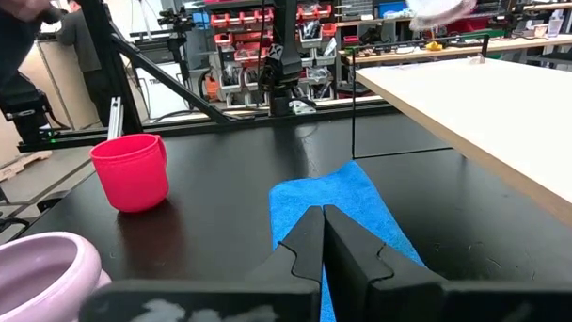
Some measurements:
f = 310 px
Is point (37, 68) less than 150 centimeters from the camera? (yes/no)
No.
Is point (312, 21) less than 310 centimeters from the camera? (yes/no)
Yes.
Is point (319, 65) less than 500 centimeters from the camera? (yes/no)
Yes.
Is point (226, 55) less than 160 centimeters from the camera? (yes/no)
No.
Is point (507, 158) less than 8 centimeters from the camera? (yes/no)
No.
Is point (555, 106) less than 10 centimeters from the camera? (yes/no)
No.
